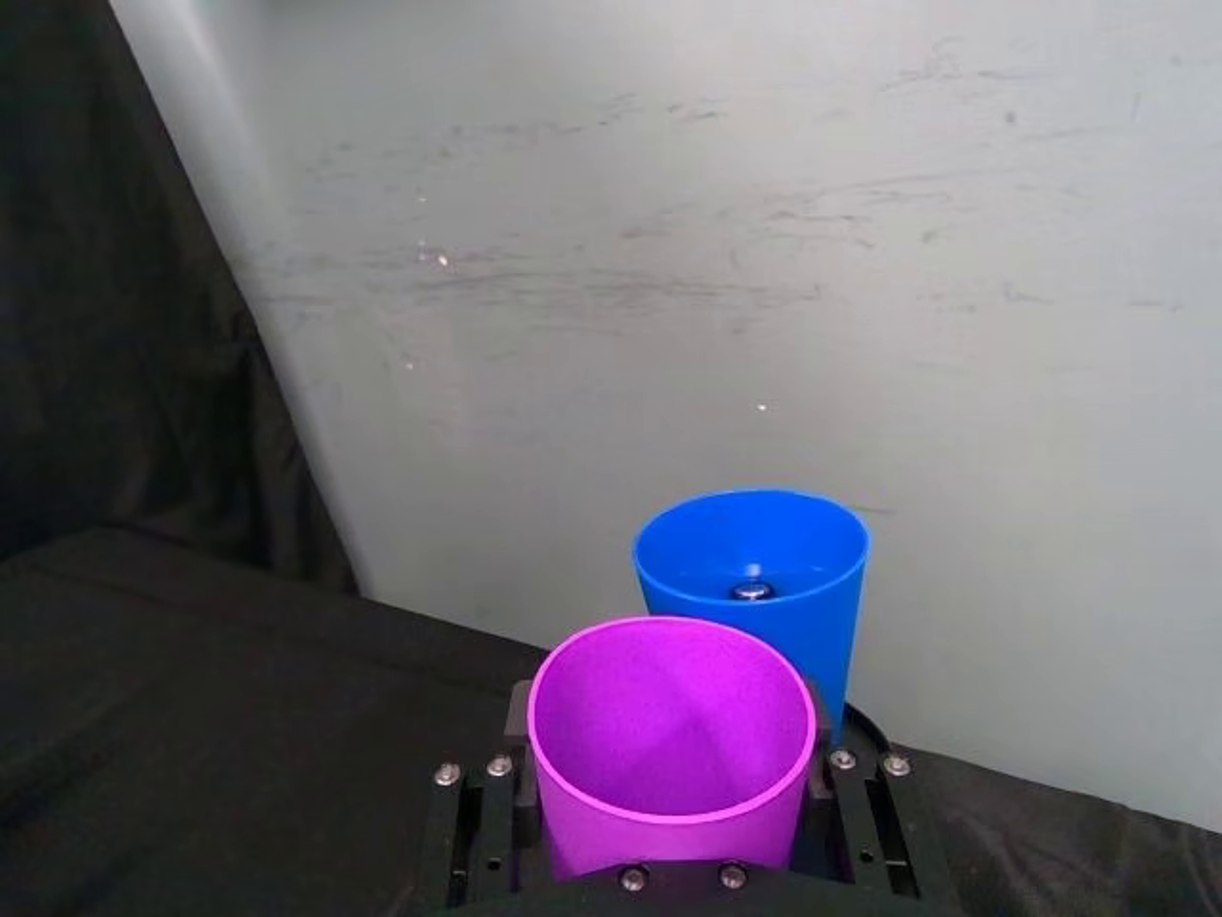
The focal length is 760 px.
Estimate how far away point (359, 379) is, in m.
0.899
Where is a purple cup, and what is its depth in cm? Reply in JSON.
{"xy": [673, 725], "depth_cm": 15.2}
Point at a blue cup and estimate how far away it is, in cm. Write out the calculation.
Position in the image: (757, 562)
Opposite edges: (670, 508), (855, 631)
Size in pixels = √((855 - 670)² + (631 - 508)²) = 222 px
Physical size ≈ 6.3 cm
Distance = focal length × physical size / size in pixels = 760 × 6.3 / 222 = 21.6 cm
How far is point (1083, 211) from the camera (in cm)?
47.7
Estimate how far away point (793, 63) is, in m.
0.522
